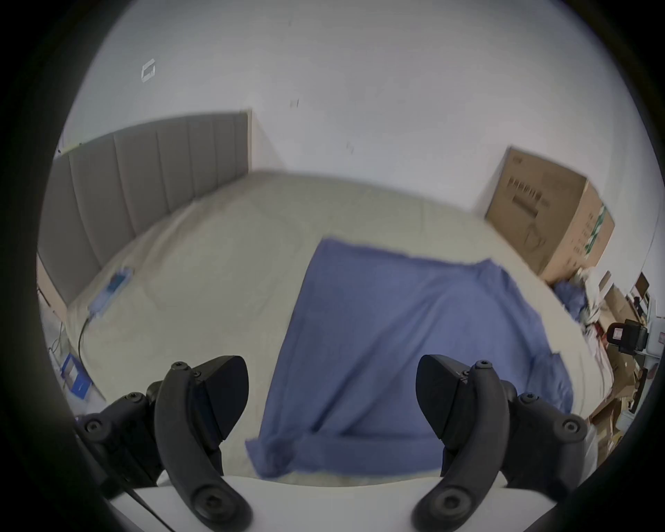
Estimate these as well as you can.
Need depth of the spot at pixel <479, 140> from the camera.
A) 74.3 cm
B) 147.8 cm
A)
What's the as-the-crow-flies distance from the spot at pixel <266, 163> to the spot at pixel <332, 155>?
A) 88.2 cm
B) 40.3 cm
B)
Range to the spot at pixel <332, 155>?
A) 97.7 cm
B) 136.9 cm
A)
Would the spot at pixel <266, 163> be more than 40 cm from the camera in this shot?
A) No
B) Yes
B)
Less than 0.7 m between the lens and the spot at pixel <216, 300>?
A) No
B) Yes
B)
